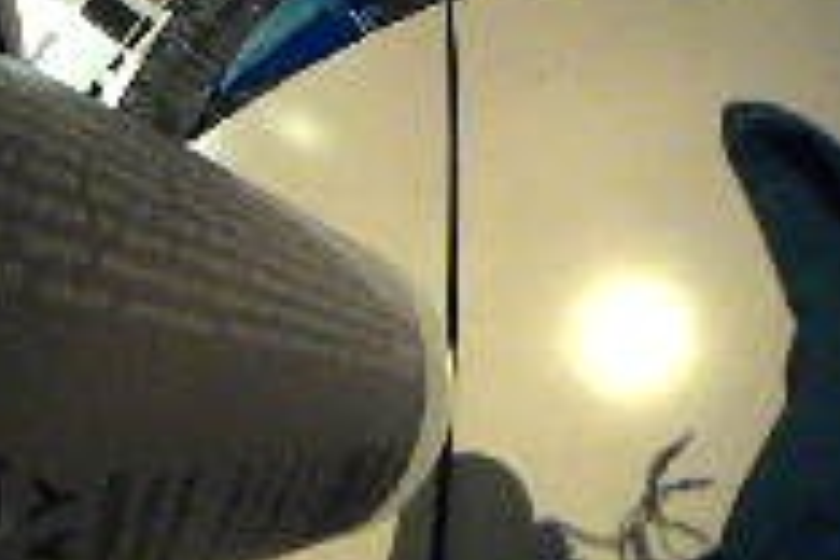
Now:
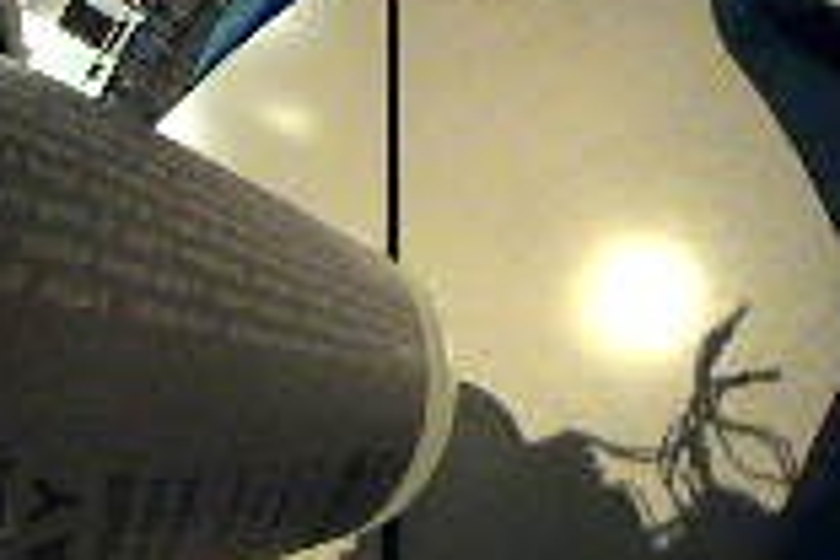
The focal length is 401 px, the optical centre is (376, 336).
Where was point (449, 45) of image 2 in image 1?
[502, 119]
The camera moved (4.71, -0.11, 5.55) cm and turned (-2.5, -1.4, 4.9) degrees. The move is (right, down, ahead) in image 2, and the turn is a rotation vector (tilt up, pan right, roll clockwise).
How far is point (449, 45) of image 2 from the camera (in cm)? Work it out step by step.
Match in image 1: (502, 119)
Lens distortion: too large to triangulate
Depth ≈ 24.8 cm
